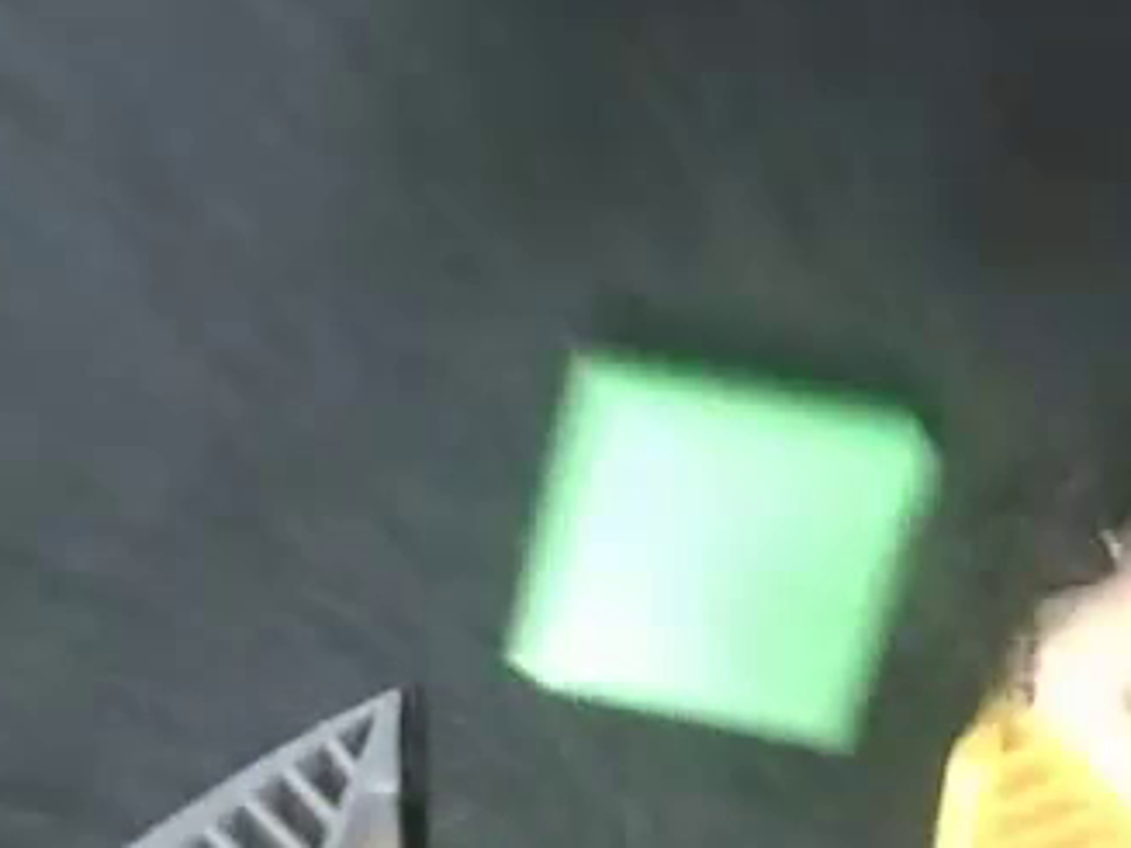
Input: Would a ruler show the green square as wider than 8.2 centimetres?
Output: no
